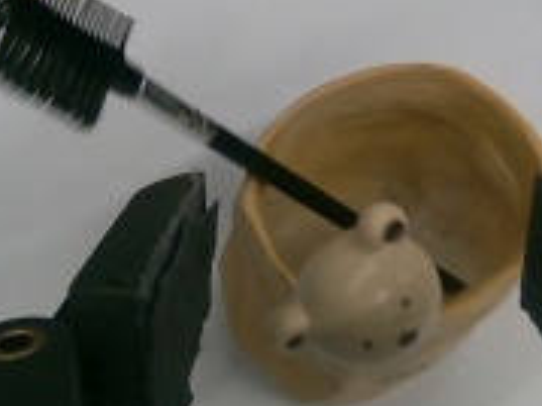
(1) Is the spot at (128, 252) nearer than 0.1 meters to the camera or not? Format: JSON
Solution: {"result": true}
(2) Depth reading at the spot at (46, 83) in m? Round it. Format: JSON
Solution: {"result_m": 0.13}
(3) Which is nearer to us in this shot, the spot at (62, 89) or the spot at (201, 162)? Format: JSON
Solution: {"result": "spot at (62, 89)"}
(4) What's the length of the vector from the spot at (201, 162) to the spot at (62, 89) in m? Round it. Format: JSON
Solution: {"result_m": 0.11}
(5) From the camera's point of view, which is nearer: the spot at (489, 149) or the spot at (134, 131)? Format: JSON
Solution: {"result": "spot at (489, 149)"}
